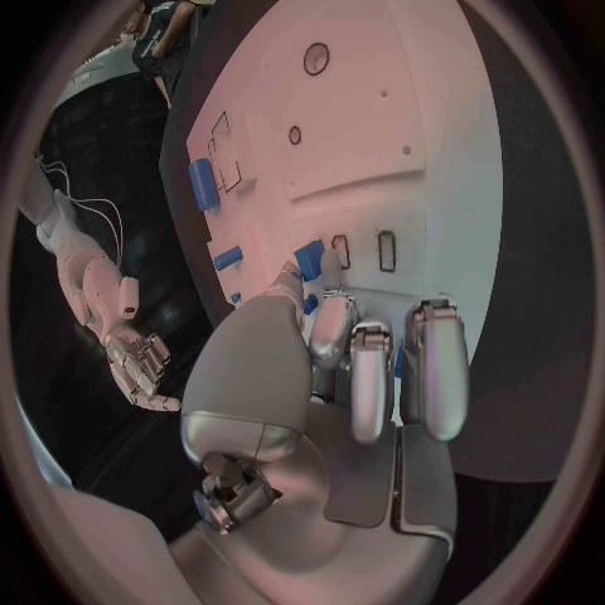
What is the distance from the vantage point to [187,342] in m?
1.04

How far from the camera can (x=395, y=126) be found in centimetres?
7.2

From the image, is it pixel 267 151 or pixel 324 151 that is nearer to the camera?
pixel 324 151

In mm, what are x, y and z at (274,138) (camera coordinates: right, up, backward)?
(-27, 114, -122)

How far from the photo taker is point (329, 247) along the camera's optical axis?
136 millimetres

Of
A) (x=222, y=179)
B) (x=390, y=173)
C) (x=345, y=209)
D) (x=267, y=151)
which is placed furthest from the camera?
(x=222, y=179)

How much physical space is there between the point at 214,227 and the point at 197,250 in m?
0.15

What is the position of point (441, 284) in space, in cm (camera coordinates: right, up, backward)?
(9.5, 1.1, -9.8)

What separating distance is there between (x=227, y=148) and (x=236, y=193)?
50 millimetres

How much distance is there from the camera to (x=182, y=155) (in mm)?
248

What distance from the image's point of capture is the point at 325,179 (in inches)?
4.46

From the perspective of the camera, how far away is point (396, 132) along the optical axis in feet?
0.24

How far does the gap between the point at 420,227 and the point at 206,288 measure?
1.529ft

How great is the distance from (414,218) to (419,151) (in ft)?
0.11

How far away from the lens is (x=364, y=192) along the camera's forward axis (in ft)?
0.35

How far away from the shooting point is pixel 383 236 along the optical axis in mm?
106

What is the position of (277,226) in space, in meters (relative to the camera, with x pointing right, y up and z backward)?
(-0.028, 0.064, -0.171)

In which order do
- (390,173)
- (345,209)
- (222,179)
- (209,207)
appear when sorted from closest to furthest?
(390,173) < (345,209) < (222,179) < (209,207)

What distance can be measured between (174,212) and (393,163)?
53.0 centimetres

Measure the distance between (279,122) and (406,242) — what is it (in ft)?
0.41

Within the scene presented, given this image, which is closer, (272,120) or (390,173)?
(390,173)

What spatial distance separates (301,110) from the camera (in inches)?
3.88

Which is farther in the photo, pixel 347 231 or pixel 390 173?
pixel 347 231
